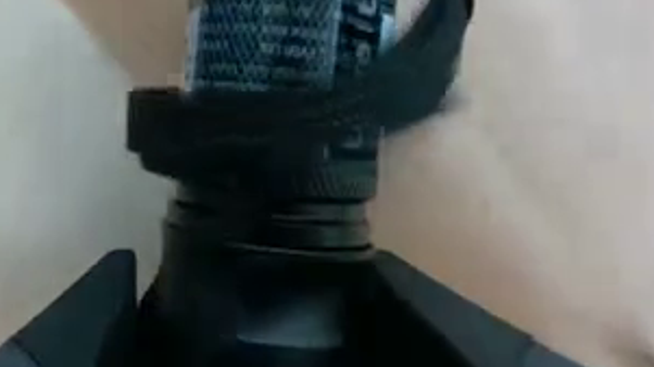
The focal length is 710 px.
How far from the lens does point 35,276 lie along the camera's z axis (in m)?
0.126

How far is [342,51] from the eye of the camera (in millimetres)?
87

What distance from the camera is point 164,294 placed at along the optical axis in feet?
0.285

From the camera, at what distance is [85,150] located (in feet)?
0.423

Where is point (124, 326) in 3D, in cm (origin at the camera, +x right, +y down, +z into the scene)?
(-2.3, 1.6, 7.8)

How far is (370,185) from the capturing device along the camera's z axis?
9.2cm

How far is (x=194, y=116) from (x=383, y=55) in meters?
0.025

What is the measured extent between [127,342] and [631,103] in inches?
4.40

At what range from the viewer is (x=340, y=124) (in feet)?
0.283

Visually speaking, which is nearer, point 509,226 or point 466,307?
point 466,307

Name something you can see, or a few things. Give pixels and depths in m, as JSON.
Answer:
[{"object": "black flashlight", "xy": [294, 18], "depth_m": 0.085}]

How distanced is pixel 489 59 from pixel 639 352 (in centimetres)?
6.2

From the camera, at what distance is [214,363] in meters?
0.082

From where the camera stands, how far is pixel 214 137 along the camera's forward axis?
85mm

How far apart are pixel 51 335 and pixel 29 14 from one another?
0.263ft

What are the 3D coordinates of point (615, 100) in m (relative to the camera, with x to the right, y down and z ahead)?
(0.055, -0.016, 0.148)

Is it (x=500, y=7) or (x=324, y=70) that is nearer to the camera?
(x=324, y=70)
